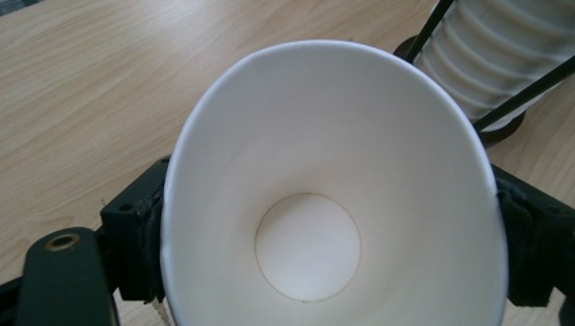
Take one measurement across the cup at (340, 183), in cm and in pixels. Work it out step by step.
Physical size: about 8.2 cm
Endpoints: (166, 183), (494, 183)
Size in the image = 494 - 166 = 328 px
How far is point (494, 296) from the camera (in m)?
0.067
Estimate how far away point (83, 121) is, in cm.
20.6
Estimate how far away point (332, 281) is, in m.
0.141
